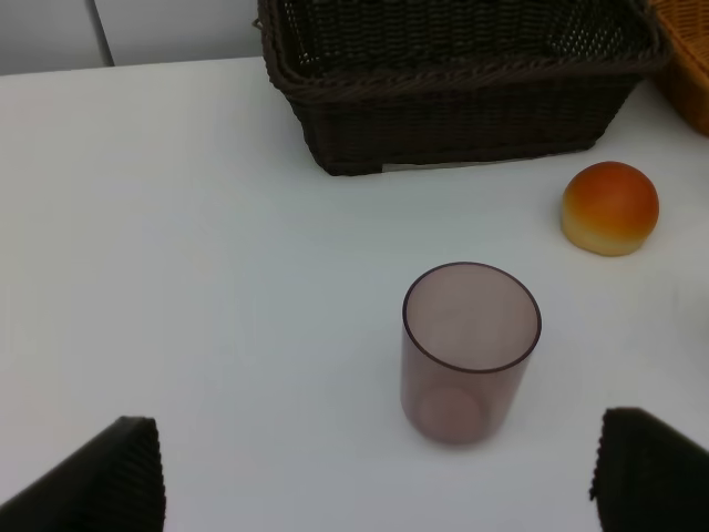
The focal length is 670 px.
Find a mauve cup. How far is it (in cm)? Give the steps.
Pixel: (471, 316)
Edges: (468, 443), (473, 262)
Span in the image = sqrt((473 - 468)^2 + (443 - 262)^2) = 181 px
Physical span ≈ 10.2 cm
Distance from the camera = focal length * physical span / span in the image = 670 * 10.2 / 181 = 37.8 cm
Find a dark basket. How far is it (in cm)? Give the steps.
Pixel: (390, 82)
Edges: (276, 87), (633, 87)
Span in the image = 633 - 276 = 357 px
Physical span ≈ 25.3 cm
Distance from the camera = focal length * physical span / span in the image = 670 * 25.3 / 357 = 47.5 cm
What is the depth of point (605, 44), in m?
0.55
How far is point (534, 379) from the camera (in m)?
0.42
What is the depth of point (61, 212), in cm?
51.3
